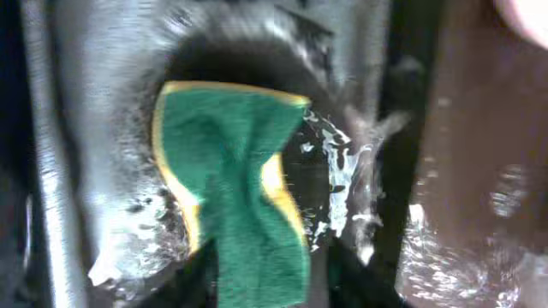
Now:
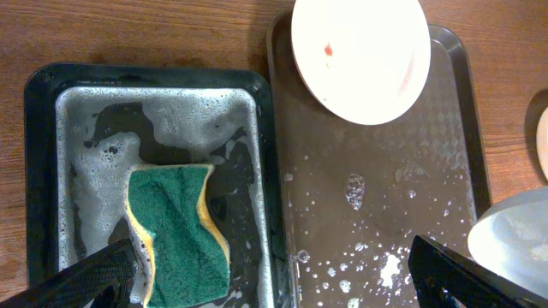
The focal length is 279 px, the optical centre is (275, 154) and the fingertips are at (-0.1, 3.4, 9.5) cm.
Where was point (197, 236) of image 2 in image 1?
[262, 213]
